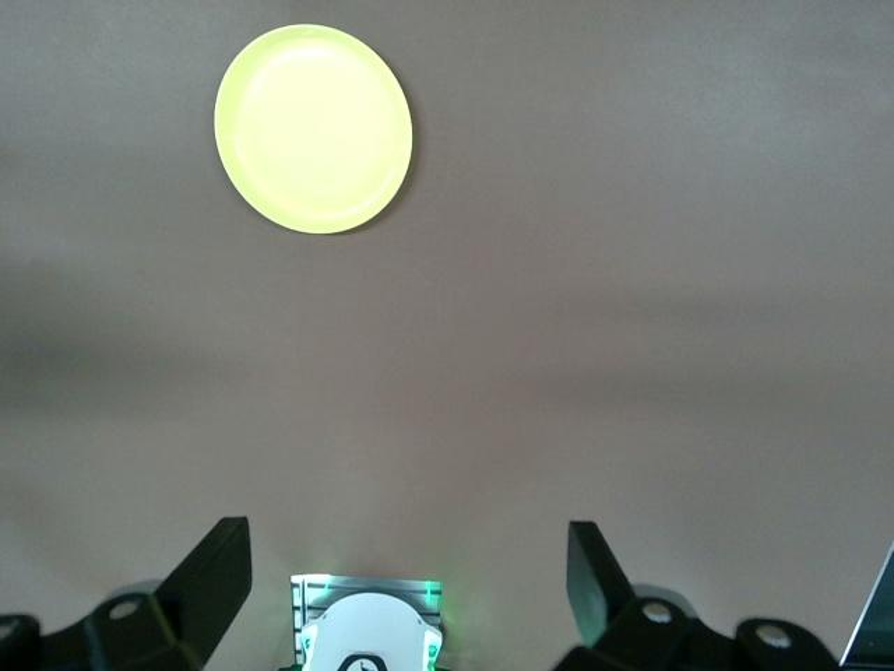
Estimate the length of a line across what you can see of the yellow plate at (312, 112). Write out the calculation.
Actual size: about 18.7 cm
Edge pixels: (215, 129), (411, 129)
Apparent size = 411 - 215 = 196 px
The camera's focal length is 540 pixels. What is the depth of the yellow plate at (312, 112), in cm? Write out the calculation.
Depth = focal length * actual size / apparent size = 540 * 18.7 / 196 = 51.5 cm
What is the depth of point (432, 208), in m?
0.55
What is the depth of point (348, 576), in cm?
69.5
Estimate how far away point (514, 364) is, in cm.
60.1
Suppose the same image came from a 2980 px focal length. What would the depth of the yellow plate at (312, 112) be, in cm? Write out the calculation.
Depth = focal length * actual size / apparent size = 2980 * 18.7 / 196 = 284.3 cm
